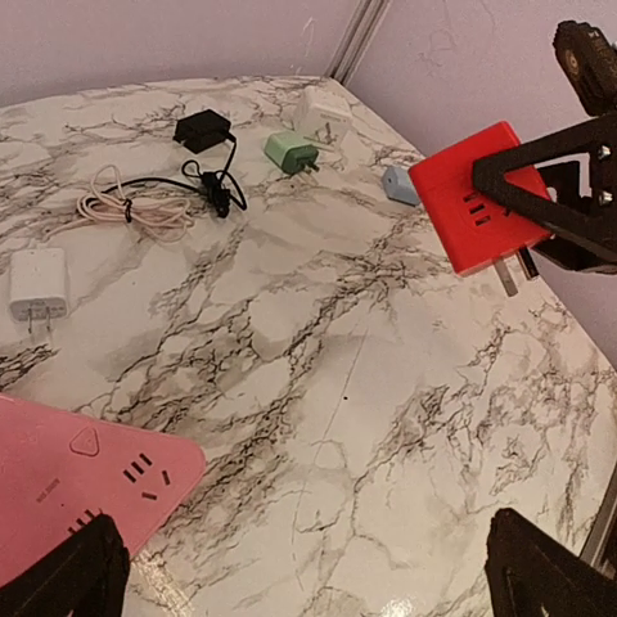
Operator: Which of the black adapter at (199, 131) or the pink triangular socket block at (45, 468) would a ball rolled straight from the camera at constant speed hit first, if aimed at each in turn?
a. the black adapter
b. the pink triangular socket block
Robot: b.
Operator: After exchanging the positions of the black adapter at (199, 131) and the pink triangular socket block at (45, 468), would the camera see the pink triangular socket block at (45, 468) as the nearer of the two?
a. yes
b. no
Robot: b.
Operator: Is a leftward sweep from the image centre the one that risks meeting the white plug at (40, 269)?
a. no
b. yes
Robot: b.
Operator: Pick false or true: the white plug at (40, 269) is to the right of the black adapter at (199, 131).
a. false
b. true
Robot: a.
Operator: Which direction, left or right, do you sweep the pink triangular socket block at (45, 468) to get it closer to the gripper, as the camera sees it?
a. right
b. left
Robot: a.
